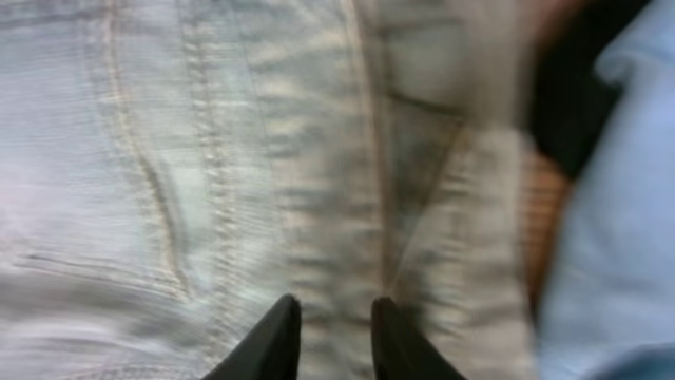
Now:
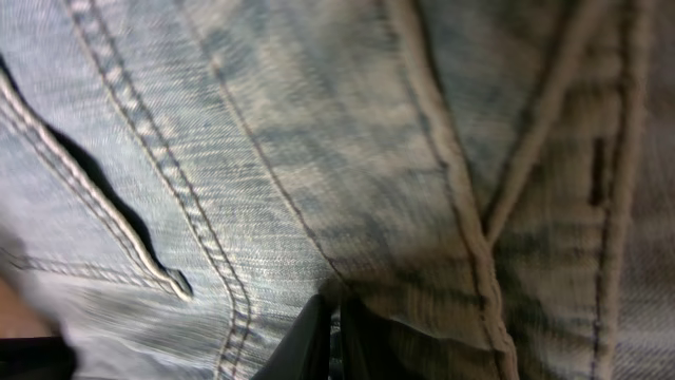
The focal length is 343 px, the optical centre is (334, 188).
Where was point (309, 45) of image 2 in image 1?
[314, 168]
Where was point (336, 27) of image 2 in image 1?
[329, 162]
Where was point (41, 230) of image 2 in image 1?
[85, 275]
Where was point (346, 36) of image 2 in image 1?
[334, 166]
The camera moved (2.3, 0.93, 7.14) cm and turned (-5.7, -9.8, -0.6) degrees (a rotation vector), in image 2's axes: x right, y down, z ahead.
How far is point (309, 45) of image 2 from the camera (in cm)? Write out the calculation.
Match in image 1: (314, 168)
Lens distortion: small
Corrected for the turn = (314, 168) rotated by (5.7, 9.8, 0.6) degrees = (373, 133)
Disparity in y = 133 - 45 = 88 px
Pixels from centre = 133 - 188 = -55 px
Depth = (focal length * move down - pixels from centre * move ahead) / disparity = (343 * 0.93 - (-55) * 7.14) / 88 = (318.99 - (-392.7)) / 88 = 711.69 / 88 = 8.1 cm
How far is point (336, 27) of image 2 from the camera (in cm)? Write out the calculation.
Match in image 1: (329, 162)
Lens distortion: small
Corrected for the turn = (329, 162) rotated by (5.7, 9.8, 0.6) degrees = (389, 127)
Disparity in y = 127 - 27 = 100 px
Pixels from centre = 127 - 188 = -61 px
Depth = (focal length * move down - pixels from centre * move ahead) / disparity = (343 * 0.93 - (-61) * 7.14) / 100 = (318.99 - (-435.54)) / 100 = 754.53 / 100 = 7.5 cm
